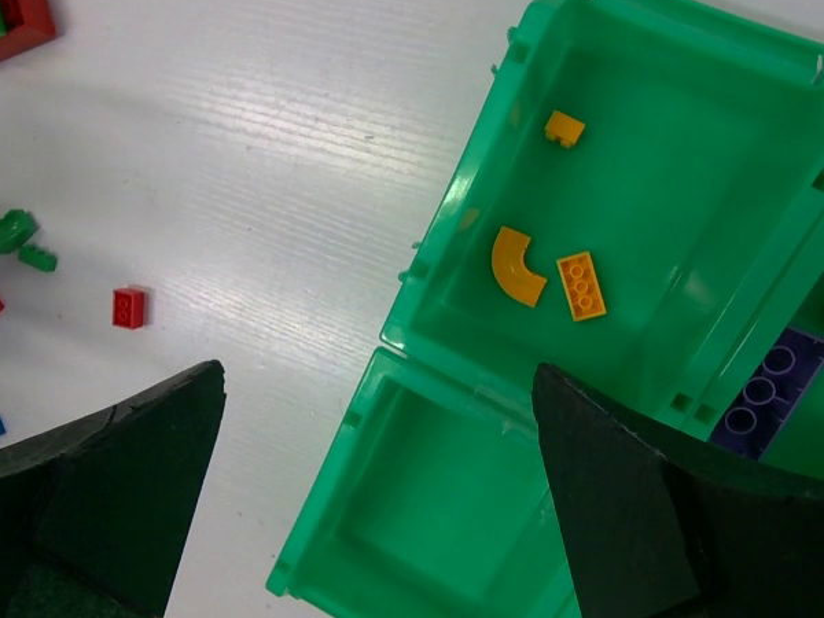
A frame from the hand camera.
Should someone push the green lego at pixel <4, 235> leftward, as the camera sees it, to bring it within the gripper's reach?
Answer:
no
The green lego at pixel <4, 235> never gets reached by a sideways scan starting at the image centre if the scan goes which way, left or right?
Answer:
right
Suppose the arm on whichever side of the frame is closer handles the green tray at pixel <688, 187>. Is that the left-side arm?
Answer:
no
If the small green brick at pixel <35, 256> were slid right in the camera's view with the gripper held still, would the two get closer?
Answer:
yes
